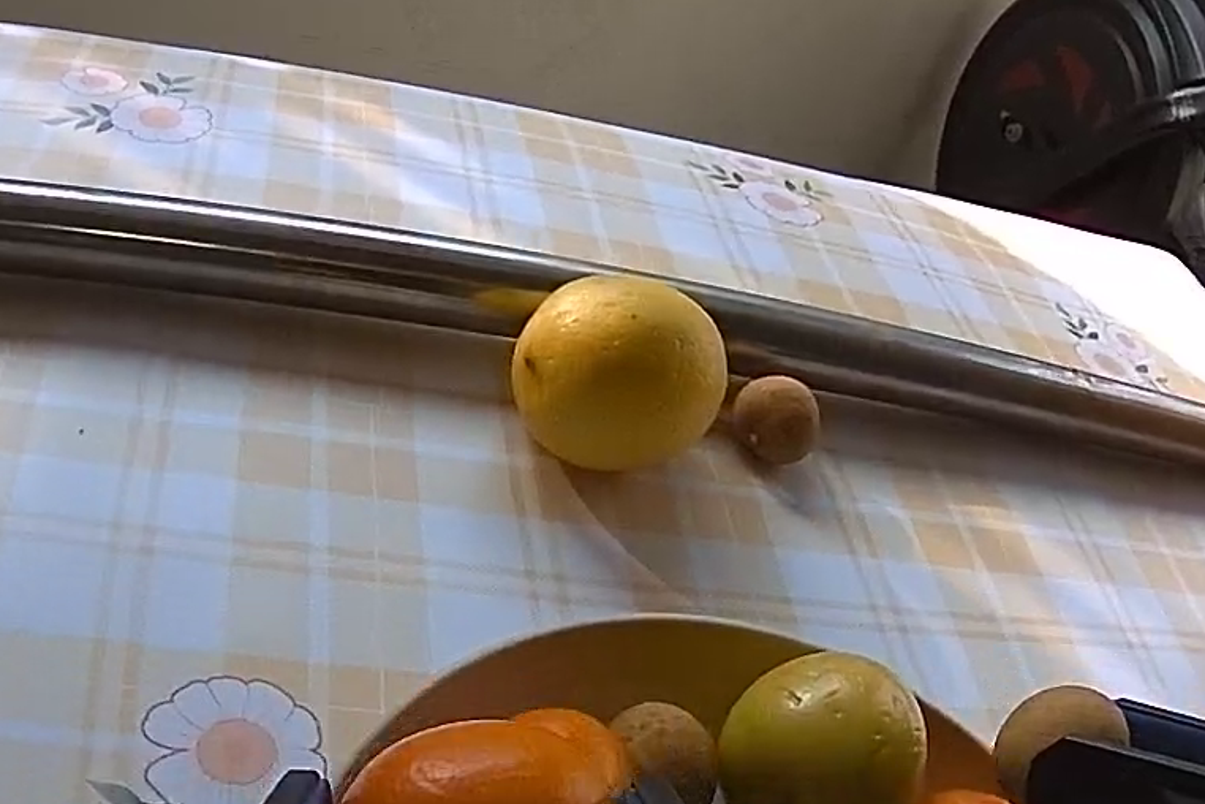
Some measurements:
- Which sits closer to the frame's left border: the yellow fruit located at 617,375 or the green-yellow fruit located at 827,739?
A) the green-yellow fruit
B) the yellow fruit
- B)
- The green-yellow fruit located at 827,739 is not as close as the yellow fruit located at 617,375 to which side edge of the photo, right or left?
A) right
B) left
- B)
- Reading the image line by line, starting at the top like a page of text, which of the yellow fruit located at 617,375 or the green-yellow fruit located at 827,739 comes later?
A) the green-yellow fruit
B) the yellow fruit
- A)
